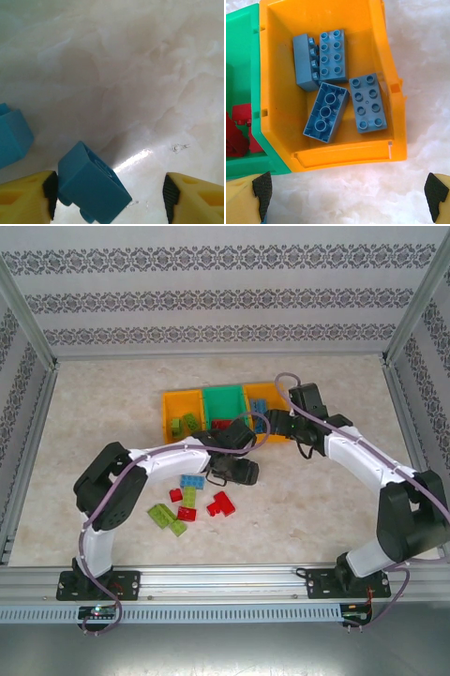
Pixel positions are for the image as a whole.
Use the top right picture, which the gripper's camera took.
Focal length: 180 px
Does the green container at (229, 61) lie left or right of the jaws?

left

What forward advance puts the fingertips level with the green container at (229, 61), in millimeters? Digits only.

212

